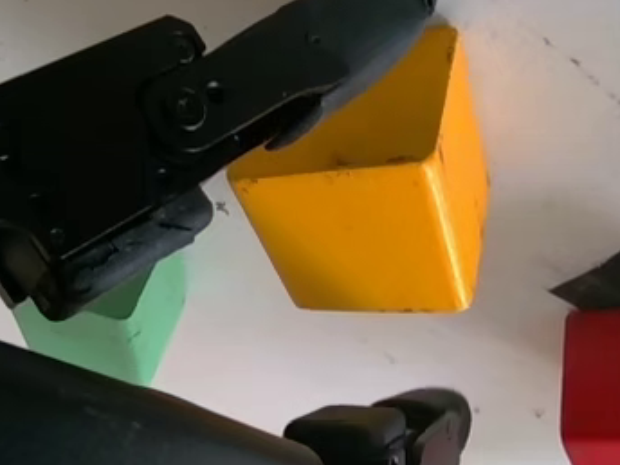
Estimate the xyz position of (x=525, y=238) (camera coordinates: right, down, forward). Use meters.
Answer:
(0.064, 0.002, 0.215)

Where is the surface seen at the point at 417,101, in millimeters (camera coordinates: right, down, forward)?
(22, -27, 153)

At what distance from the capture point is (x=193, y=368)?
0.327m

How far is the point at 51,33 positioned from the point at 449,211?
12.4 centimetres

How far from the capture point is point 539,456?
315 mm

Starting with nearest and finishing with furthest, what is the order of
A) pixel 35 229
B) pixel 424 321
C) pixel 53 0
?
pixel 35 229 → pixel 53 0 → pixel 424 321

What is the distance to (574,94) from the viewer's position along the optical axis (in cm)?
17.6

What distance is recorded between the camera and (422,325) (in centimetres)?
26.0

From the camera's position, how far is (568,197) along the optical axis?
7.88 inches

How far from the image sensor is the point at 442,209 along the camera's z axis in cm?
14.8

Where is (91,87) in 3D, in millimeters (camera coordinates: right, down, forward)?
(-27, -18, 87)

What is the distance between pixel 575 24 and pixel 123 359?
0.538ft

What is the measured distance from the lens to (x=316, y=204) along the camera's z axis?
6.11 inches

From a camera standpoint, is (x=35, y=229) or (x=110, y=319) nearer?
(x=35, y=229)

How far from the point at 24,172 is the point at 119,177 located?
0.011 metres

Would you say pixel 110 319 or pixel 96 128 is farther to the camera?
pixel 110 319

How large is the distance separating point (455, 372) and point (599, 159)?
11.8cm

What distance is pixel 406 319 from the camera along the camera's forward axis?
0.259m

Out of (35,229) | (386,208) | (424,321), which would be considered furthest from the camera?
(424,321)

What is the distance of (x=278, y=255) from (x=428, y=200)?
42 mm

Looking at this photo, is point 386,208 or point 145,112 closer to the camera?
point 145,112

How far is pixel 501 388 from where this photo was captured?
280 mm
